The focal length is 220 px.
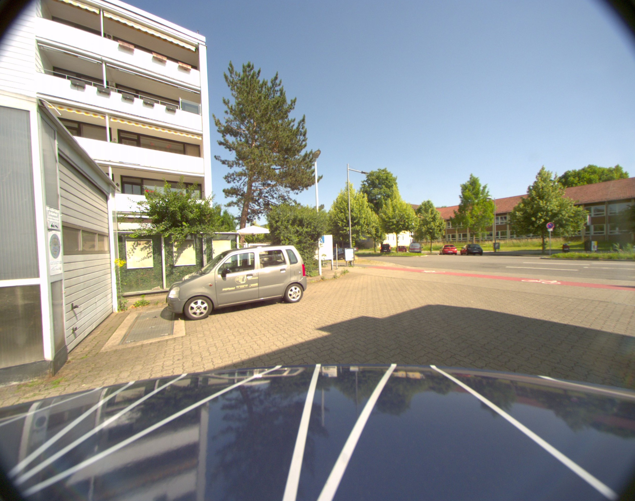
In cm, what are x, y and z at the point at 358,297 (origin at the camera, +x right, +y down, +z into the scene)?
(135, 151, 761)

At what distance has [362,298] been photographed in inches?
291

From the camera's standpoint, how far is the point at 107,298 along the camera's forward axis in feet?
18.3

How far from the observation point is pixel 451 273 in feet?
45.9

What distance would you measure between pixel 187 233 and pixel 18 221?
4.38 m

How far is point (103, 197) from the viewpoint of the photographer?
18.2 feet

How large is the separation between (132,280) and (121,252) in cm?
88

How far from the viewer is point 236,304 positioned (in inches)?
210

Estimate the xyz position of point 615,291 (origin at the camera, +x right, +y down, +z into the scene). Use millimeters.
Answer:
(10047, 1316, 7551)

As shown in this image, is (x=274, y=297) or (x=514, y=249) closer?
(x=274, y=297)

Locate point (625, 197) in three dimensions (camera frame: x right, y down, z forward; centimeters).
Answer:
(5507, -990, 4003)

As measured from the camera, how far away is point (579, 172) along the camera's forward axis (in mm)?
67211

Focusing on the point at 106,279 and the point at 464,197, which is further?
the point at 464,197

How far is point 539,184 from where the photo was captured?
2234cm

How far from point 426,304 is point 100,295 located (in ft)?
27.2

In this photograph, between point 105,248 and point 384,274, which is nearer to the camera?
point 105,248

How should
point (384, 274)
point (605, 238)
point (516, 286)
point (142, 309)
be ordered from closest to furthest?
1. point (142, 309)
2. point (516, 286)
3. point (384, 274)
4. point (605, 238)

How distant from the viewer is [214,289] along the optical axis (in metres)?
5.09

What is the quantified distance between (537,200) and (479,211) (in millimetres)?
21051

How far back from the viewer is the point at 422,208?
56150 mm

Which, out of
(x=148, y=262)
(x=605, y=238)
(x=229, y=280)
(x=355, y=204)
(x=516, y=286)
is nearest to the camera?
(x=229, y=280)

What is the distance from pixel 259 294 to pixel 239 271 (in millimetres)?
1502

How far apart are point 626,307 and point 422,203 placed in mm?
56876
